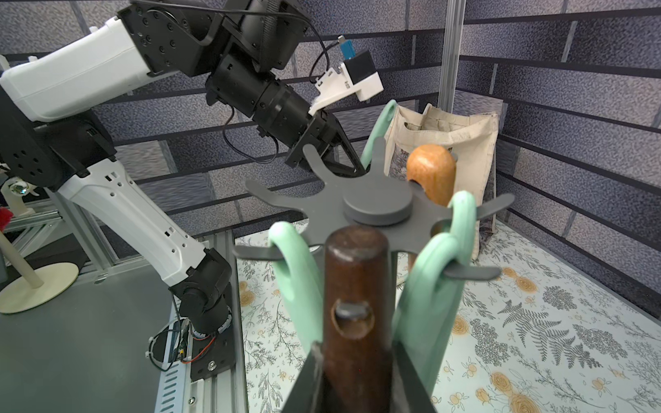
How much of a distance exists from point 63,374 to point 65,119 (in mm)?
420

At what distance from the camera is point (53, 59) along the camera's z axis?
1.017 ft

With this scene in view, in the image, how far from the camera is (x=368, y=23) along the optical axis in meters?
0.698

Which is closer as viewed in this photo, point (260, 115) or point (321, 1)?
point (260, 115)

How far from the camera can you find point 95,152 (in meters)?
0.392

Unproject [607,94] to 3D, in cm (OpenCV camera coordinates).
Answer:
(53.7, -20.2, 48.1)

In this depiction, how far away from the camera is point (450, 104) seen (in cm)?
86.0

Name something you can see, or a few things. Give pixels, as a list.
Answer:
- wood-handled spatula [356,286]
- orange wood handle [429,175]

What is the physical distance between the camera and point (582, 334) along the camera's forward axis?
0.458 m

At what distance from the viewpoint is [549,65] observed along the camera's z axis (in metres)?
0.565

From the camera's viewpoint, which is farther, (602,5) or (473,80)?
(473,80)

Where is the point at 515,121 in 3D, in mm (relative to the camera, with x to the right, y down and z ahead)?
(483, -206, 670)

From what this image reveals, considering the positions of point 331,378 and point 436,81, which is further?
point 436,81

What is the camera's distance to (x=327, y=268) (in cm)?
7.5

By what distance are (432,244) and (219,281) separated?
1.560 feet

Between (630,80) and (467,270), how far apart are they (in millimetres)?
646

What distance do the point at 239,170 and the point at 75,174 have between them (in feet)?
1.273

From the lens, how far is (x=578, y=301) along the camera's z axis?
510mm
